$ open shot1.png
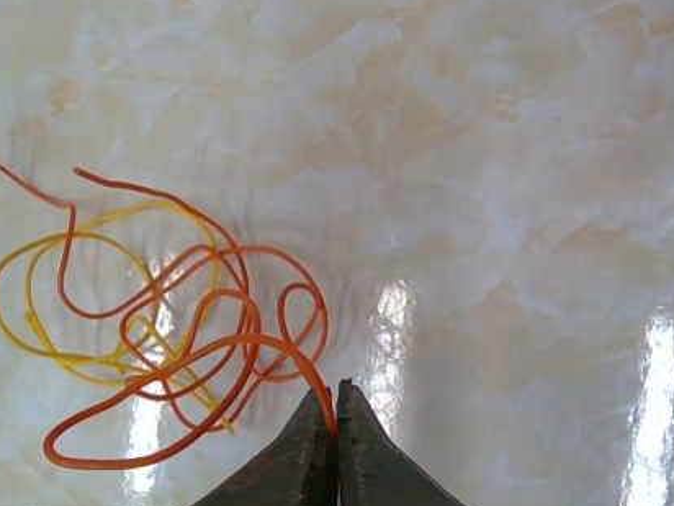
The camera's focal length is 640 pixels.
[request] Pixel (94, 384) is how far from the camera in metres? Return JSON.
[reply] {"value_m": 0.238}
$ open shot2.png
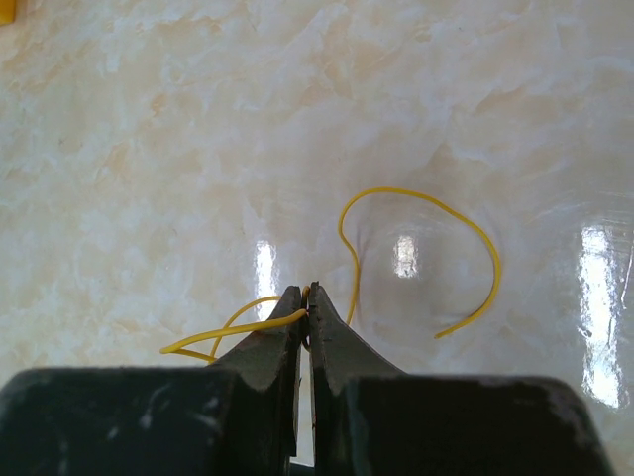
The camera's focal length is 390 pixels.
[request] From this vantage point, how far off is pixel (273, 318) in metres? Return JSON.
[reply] {"value_m": 0.106}
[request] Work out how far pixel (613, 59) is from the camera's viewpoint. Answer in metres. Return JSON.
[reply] {"value_m": 0.154}
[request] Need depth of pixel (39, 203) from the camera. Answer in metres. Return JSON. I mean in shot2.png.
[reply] {"value_m": 0.293}
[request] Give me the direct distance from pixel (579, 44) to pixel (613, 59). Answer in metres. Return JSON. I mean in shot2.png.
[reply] {"value_m": 0.014}
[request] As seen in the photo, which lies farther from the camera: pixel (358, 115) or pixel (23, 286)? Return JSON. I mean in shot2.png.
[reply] {"value": "pixel (23, 286)"}
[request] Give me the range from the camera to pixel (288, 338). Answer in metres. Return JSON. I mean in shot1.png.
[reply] {"value_m": 0.220}
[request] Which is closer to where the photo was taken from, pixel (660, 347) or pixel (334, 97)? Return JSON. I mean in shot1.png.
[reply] {"value": "pixel (660, 347)"}
